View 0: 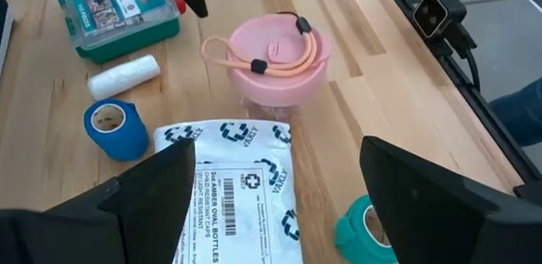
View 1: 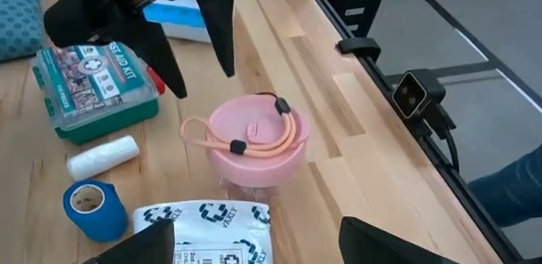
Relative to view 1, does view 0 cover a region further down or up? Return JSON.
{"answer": "down"}
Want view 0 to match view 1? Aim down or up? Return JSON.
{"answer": "up"}
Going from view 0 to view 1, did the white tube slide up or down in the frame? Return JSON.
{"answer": "down"}
